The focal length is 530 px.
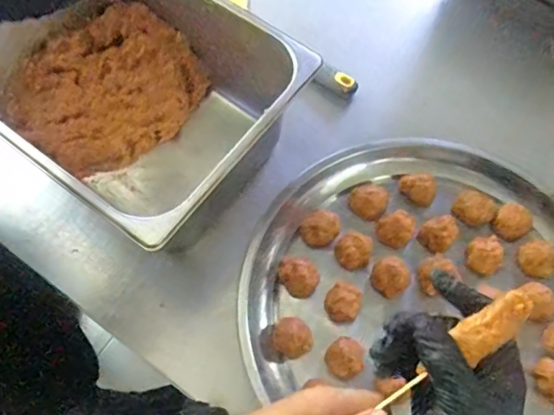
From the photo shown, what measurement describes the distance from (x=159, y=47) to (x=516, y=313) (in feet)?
1.698

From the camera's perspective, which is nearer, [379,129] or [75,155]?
[75,155]

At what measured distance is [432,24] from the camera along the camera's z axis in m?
0.798

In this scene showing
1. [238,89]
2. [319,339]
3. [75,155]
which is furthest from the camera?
[238,89]

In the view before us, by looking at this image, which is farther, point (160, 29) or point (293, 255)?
point (160, 29)

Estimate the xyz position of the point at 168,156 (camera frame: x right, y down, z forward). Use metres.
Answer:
(-0.138, -0.065, 0.675)

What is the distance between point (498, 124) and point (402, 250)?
10.51 inches

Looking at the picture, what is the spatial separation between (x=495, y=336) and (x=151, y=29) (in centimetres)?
53.3

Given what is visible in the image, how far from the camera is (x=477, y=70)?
2.535 ft

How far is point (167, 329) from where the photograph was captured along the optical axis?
1.982 feet

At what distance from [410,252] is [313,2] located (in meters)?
0.426

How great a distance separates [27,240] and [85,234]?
82mm

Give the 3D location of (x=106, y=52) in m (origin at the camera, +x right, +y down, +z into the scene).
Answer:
(-0.202, -0.184, 0.629)

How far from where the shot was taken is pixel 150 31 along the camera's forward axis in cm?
65.6

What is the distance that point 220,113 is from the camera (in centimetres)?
70.2

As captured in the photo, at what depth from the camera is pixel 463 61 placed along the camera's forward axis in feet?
2.551

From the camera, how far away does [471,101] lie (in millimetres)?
754

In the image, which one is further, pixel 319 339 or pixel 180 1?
pixel 180 1

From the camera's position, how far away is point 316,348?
0.569 m

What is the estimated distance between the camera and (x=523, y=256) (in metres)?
0.594

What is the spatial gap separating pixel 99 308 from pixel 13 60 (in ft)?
0.999

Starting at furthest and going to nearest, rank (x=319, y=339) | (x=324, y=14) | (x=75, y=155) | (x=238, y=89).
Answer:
(x=324, y=14), (x=238, y=89), (x=75, y=155), (x=319, y=339)

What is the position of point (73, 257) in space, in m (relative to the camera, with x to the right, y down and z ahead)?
(-0.235, 0.058, 0.613)
